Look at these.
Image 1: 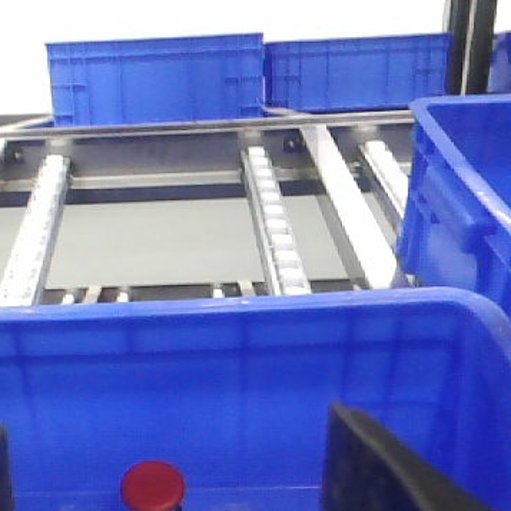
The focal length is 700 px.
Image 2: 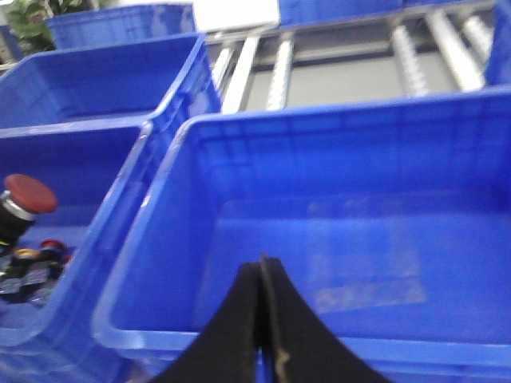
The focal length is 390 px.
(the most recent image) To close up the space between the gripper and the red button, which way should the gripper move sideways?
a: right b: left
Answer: b: left
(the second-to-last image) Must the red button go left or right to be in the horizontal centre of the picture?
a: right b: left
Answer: a: right
